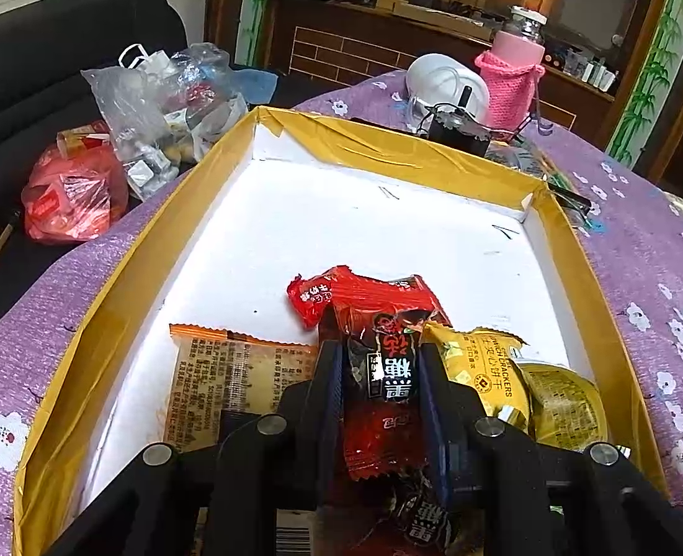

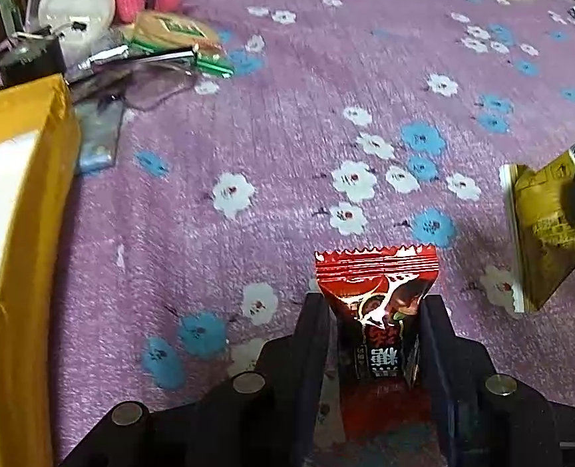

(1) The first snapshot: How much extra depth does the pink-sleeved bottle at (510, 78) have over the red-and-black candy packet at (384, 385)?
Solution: Approx. 275 millimetres.
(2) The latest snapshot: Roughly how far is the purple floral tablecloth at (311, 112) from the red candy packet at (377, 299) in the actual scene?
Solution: Approx. 164 millimetres.
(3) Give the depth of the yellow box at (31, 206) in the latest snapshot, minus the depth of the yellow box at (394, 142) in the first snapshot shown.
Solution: -100 millimetres.
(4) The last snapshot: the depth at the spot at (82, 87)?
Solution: Approx. 263 millimetres.
